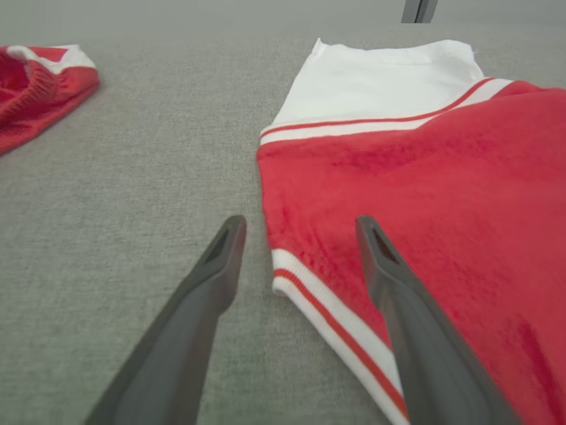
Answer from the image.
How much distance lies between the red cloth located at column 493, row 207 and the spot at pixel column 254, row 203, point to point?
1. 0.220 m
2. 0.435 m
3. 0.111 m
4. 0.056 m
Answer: 3
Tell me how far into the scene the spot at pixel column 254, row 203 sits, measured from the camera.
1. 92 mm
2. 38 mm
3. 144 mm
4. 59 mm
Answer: 3
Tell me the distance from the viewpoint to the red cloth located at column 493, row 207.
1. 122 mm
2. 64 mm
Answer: 1
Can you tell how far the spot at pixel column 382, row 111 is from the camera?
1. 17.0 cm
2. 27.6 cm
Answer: 1
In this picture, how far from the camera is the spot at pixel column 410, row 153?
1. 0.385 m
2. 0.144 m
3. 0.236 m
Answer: 2
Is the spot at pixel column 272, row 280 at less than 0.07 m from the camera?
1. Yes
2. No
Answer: 2
